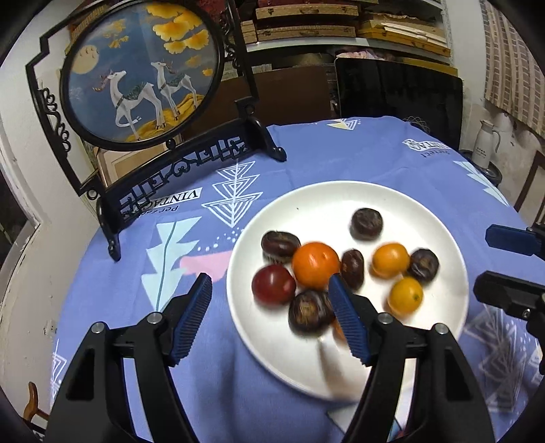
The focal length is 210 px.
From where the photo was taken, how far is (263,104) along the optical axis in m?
0.977

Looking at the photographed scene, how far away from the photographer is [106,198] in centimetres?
30.0

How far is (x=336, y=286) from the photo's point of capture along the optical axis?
10.4 centimetres

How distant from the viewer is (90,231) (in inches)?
37.89

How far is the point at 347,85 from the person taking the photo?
0.843 metres

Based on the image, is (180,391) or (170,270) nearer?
(180,391)

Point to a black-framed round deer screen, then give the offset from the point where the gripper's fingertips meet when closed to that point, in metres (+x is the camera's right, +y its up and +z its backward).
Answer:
[143,75], offset (-0.212, 0.284, -0.105)

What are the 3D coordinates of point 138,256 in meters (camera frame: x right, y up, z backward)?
(-0.214, -0.053, -0.290)

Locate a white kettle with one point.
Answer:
(485, 143)

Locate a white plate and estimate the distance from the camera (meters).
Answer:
(439, 234), 0.189 meters

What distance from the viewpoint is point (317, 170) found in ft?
1.204

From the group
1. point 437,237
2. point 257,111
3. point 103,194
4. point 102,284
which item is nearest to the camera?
point 437,237

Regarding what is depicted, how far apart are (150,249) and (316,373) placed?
0.952 feet

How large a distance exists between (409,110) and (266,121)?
2.767 feet

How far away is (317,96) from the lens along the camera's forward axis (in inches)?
37.26

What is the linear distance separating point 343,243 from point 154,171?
0.343 meters

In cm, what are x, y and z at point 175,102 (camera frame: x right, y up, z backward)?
(-16.6, 21.5, -30.0)

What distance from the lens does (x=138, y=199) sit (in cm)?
34.8

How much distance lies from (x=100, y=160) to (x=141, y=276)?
1.251 m

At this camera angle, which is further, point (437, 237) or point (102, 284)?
point (102, 284)
